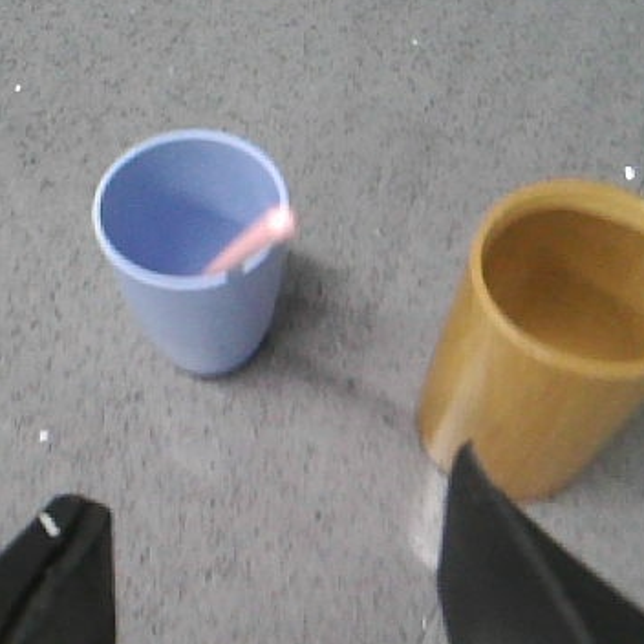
the pale pink chopstick depth estimate = 27.6 centimeters
fingertips to the blue cup = 29.1 centimeters
